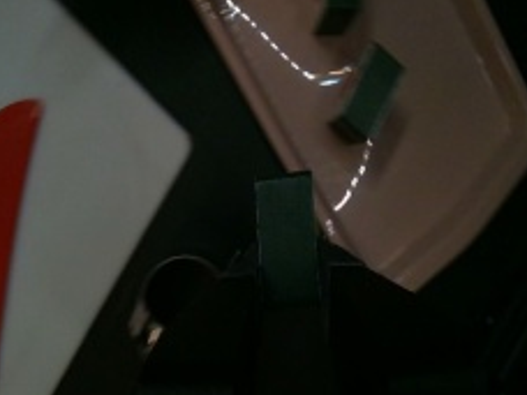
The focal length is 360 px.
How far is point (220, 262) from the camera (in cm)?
23.3
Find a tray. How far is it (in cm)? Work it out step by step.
Location: (463, 130)
Edge pixels: (264, 131), (485, 5)
Apparent size = √((485 − 264)² + (131 − 5)²) = 254 px
True size ≈ 15.6 cm
Depth = focal length × true size / apparent size = 360 × 15.6 / 254 = 22.1 cm
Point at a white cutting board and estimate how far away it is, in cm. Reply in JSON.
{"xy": [107, 155], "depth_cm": 22.4}
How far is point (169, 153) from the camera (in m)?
0.227
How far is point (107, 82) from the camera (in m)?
0.222
